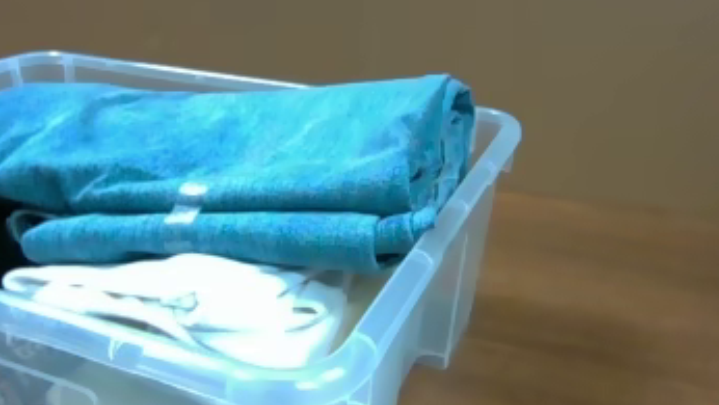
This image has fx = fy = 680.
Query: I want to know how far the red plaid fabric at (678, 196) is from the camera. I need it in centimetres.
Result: I can't find the red plaid fabric in this picture.
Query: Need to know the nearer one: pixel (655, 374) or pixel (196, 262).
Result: Pixel (196, 262).
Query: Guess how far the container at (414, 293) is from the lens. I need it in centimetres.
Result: 22.7 cm.
